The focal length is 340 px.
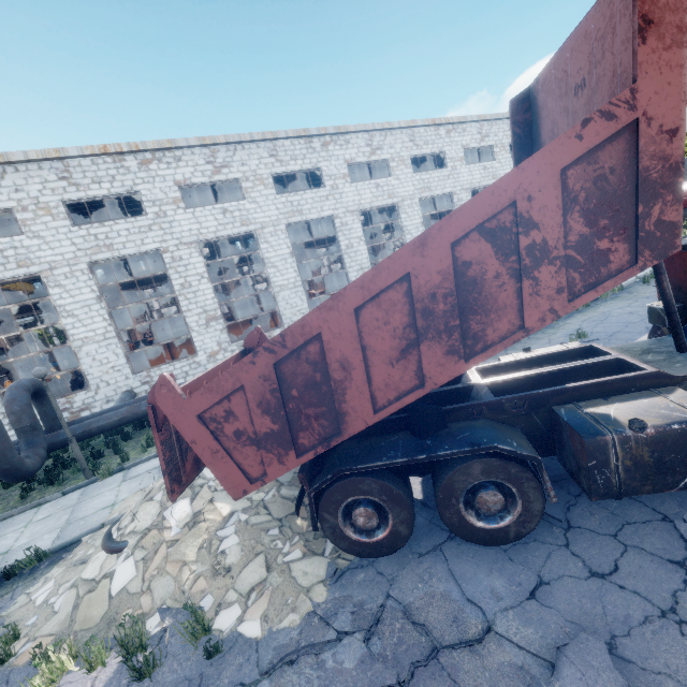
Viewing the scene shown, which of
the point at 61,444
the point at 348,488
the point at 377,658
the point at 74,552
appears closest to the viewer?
the point at 377,658

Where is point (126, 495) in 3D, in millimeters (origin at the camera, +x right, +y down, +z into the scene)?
(-5295, 3700, 8367)

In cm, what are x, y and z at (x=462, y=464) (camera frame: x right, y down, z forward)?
(142, 145, 412)

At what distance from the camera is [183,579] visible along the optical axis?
4.83 metres

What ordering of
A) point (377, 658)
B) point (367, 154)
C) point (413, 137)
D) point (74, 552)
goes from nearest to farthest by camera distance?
point (377, 658) < point (74, 552) < point (367, 154) < point (413, 137)

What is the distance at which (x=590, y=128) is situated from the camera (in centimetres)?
298

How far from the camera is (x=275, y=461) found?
4246 mm

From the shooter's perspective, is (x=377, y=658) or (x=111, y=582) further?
(x=111, y=582)

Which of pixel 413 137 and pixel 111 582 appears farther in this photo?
pixel 413 137

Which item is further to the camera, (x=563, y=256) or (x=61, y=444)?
(x=61, y=444)

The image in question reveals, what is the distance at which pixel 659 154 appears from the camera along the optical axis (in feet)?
9.71

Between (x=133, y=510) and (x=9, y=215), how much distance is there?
68.5ft

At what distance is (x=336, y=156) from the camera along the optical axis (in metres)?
19.0

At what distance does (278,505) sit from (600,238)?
578cm

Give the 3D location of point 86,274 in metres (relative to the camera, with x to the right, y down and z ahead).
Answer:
(-10.88, -2.93, 14.54)

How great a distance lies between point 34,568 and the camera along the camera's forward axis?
650 centimetres

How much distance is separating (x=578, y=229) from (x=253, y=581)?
5.66 m

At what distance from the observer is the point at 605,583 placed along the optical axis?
11.9ft

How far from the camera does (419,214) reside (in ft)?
71.1

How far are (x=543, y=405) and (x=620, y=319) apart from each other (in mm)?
9499

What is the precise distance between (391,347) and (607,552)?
344cm

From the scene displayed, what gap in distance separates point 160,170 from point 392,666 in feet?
60.6

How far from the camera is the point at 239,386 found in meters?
4.11
